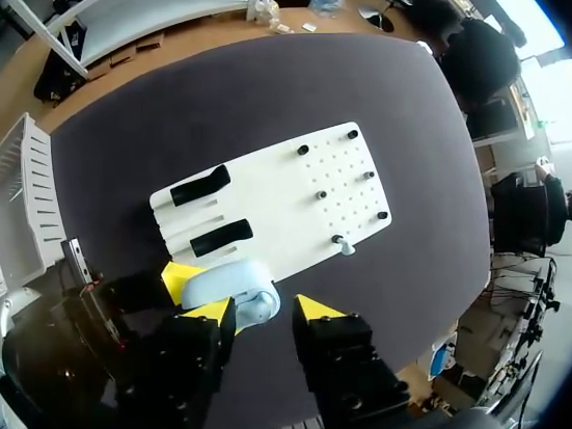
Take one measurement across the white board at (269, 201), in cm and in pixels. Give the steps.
Real size ≈ 15.8 cm
Opposite edges: (250, 154), (297, 272)
Size in pixels = √((297 − 250)² + (272 − 154)²) = 127 px
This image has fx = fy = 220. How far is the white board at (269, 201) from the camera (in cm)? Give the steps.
Distance = focal length × real size ÷ size in pixels = 220 × 15.8 ÷ 127 = 27.4 cm
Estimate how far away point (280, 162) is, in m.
0.26
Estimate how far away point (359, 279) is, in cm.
29.3
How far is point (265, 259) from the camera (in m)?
0.26
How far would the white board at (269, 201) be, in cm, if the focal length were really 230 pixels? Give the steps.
Distance = focal length × real size ÷ size in pixels = 230 × 15.8 ÷ 127 = 28.6 cm
